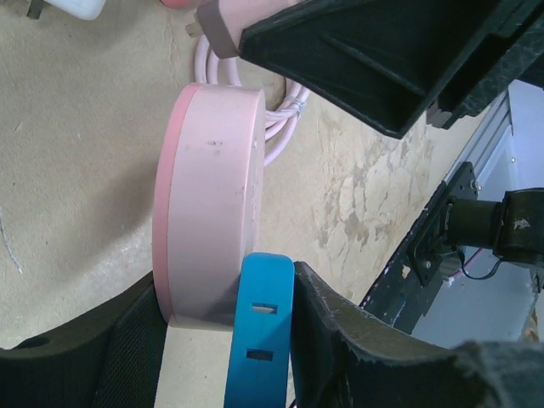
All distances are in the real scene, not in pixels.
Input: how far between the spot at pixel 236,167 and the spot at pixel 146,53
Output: The real-world distance between the spot at pixel 236,167 and the spot at pixel 146,53 is approximately 14.9 centimetres.
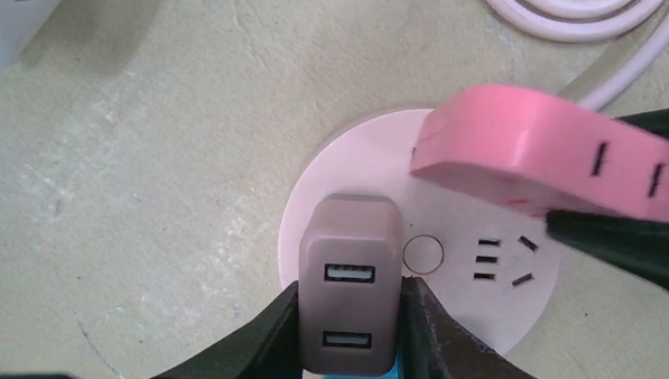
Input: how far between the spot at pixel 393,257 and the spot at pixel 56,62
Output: The real-world distance between the spot at pixel 393,257 and the spot at pixel 56,62 is approximately 14.4 centimetres.
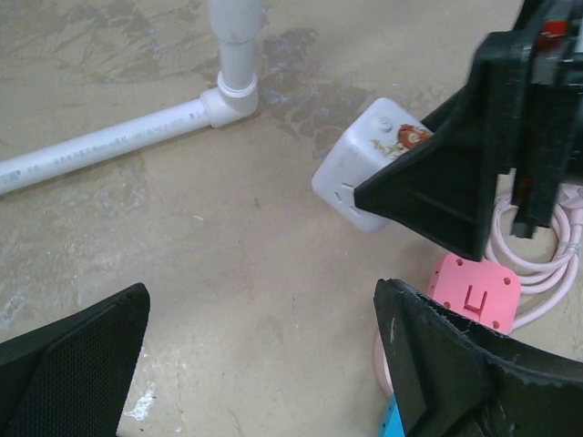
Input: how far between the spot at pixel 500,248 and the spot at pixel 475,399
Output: The real-world distance between the spot at pixel 500,248 and the spot at pixel 475,399 is approximately 30.7 centimetres.
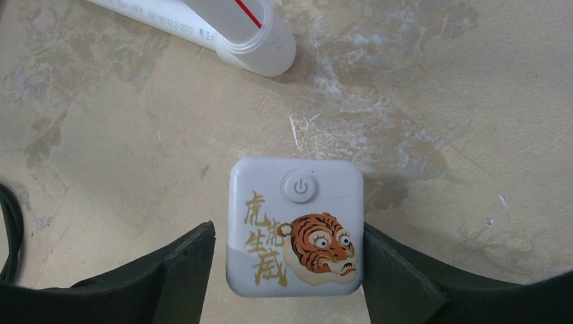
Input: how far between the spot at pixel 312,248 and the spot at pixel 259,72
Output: The real-world distance between the spot at pixel 312,248 and the spot at pixel 259,72 is approximately 11.7 centimetres.
